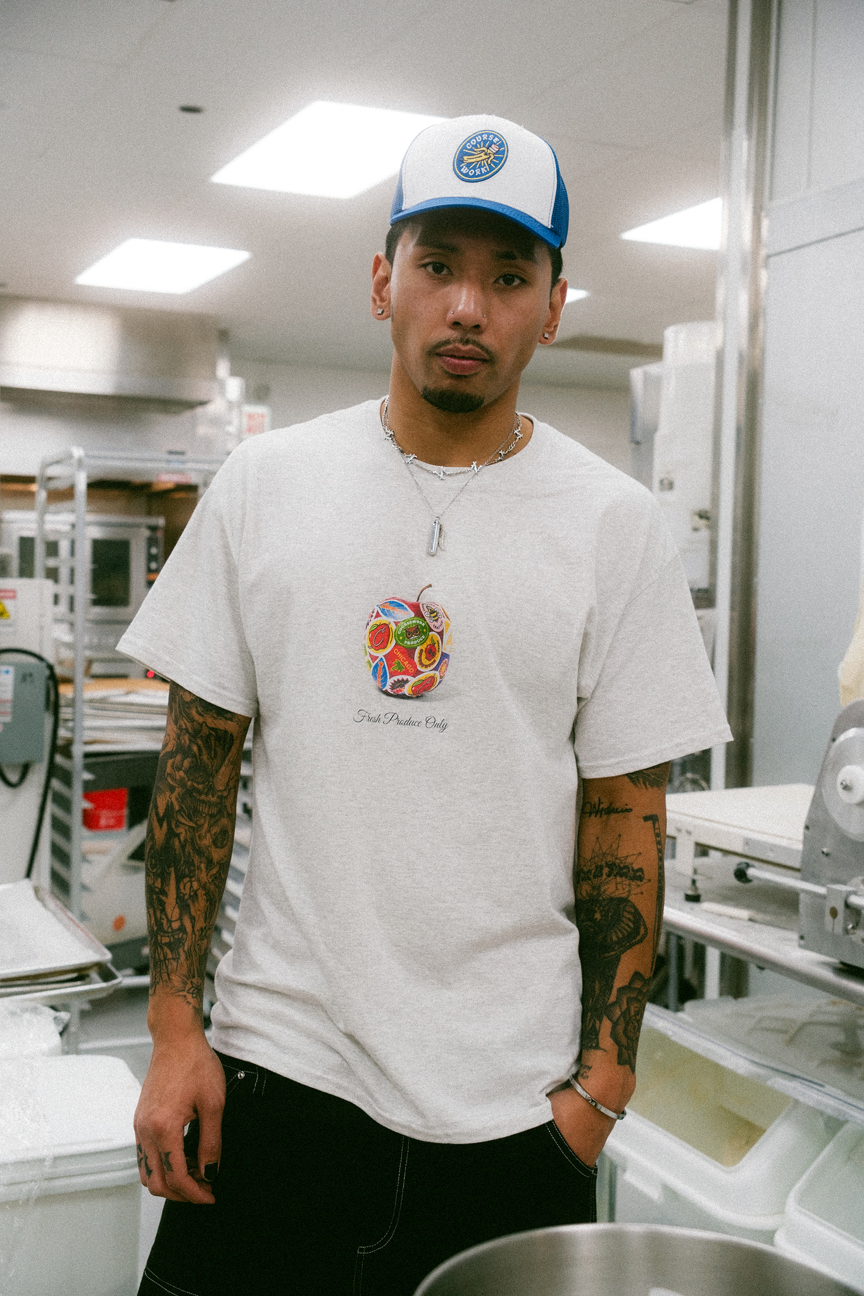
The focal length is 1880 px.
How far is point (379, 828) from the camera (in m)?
1.79
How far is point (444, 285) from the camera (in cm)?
185.7
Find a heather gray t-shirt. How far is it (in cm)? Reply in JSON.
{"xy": [437, 774], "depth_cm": 179.5}
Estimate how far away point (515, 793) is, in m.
1.81
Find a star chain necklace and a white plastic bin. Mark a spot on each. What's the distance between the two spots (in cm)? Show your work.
Star chain necklace: at (447, 472), depth ≈ 188.3 cm
White plastic bin: at (709, 1146), depth ≈ 280.5 cm
Offset across the image ≈ 100.3 cm
Depth offset = 280.5 - 188.3 = 92.2 cm
Distance = √(offset across the image² + depth offset²) = √(100.3² + 92.2²) = 136.2 cm
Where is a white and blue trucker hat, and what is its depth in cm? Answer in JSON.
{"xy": [485, 175], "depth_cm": 182.9}
